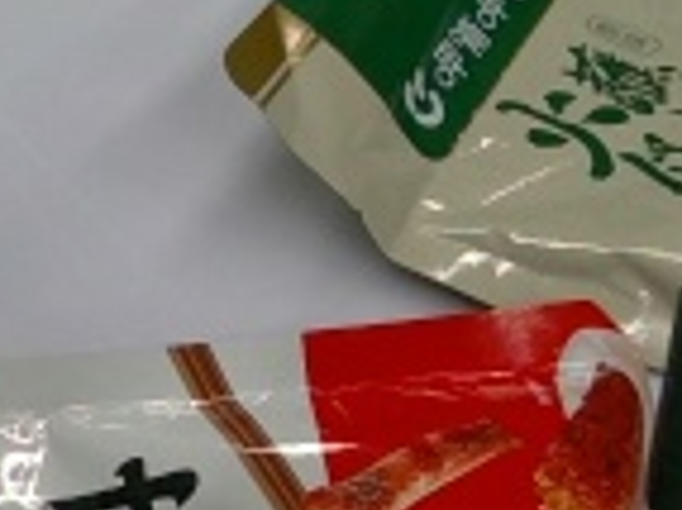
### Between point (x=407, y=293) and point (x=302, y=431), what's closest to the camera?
Point (x=302, y=431).

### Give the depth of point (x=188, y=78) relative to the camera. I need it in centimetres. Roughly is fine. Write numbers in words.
Twenty-four centimetres.

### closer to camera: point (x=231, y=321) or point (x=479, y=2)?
Point (x=231, y=321).

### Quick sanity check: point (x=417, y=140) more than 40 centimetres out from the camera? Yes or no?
No.

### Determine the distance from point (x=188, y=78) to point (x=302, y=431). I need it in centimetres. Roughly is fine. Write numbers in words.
Eleven centimetres.

